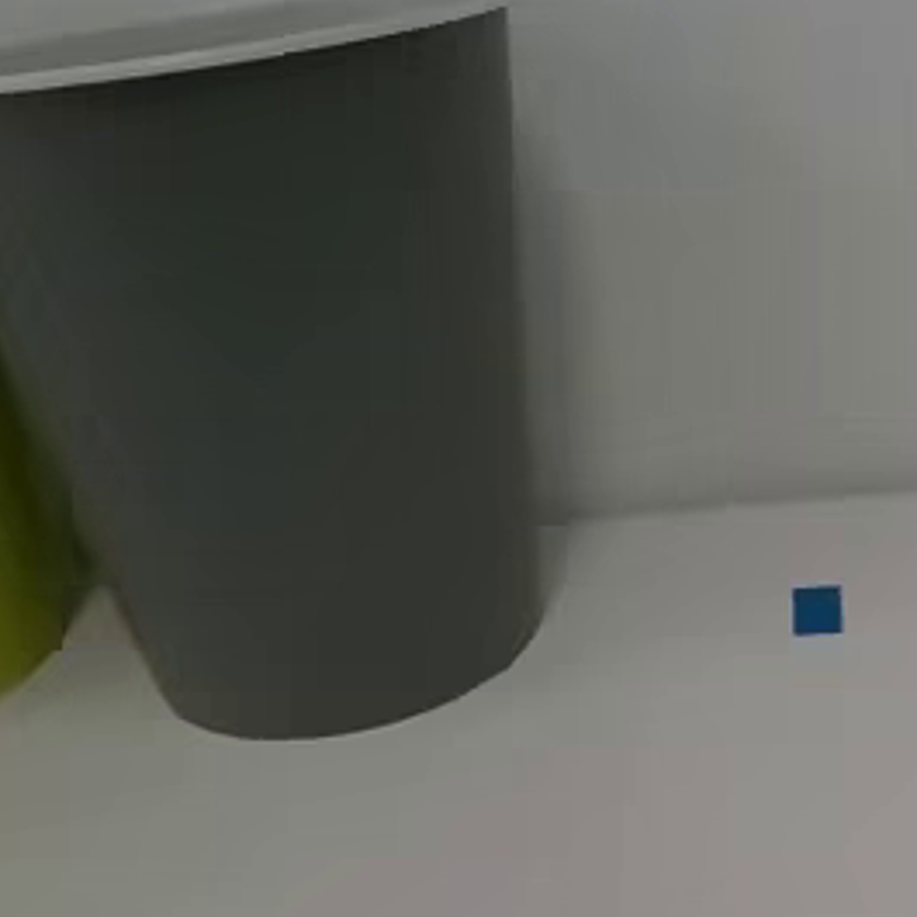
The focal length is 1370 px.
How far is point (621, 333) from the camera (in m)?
0.59
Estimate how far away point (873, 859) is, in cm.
40.1
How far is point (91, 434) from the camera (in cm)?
43.1
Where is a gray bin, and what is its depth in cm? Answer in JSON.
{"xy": [254, 371], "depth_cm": 41.4}
